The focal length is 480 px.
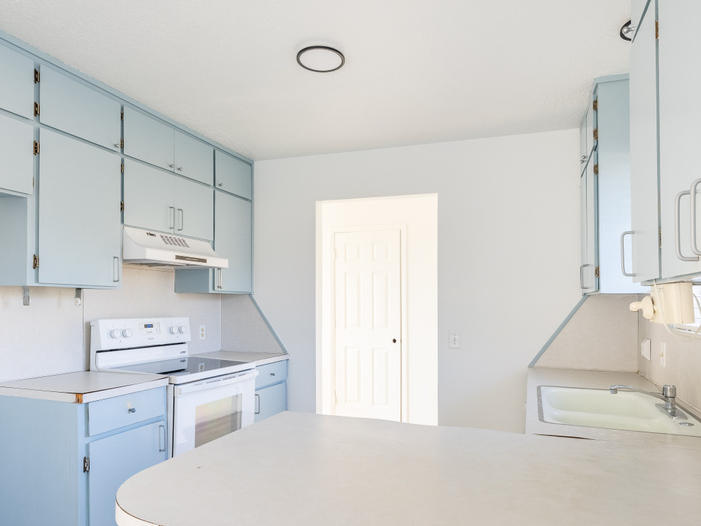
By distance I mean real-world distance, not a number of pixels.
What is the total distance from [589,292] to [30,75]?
9.46ft

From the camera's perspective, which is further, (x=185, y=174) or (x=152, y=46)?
(x=185, y=174)

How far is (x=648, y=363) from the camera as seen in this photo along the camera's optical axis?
256 centimetres

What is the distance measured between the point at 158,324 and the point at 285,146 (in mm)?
1519

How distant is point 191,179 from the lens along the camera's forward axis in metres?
3.24

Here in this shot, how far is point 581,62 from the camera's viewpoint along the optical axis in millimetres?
2241

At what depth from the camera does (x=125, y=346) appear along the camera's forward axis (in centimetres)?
292

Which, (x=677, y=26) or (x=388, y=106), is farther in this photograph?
(x=388, y=106)

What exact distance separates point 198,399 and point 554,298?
2.26 metres

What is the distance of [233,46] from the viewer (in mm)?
2136

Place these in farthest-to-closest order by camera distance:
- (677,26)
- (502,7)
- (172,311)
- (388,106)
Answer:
(172,311), (388,106), (502,7), (677,26)

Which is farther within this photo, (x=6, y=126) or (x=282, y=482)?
(x=6, y=126)

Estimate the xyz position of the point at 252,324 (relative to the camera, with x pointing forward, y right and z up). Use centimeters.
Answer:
(380, -78, -50)

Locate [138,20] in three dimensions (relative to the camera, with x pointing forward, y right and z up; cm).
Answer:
(196, -83, 95)

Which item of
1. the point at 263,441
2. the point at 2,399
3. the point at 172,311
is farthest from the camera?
the point at 172,311

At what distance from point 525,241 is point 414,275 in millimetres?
1520

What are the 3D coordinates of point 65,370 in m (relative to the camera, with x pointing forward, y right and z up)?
(2.63, -1.57, -0.60)

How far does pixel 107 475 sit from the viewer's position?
86.0 inches

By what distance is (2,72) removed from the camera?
6.85 feet

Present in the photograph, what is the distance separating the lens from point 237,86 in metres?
2.53

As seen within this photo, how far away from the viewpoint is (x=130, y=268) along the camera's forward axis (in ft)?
10.3

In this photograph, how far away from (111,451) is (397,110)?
2.32 m

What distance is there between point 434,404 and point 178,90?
11.0 feet
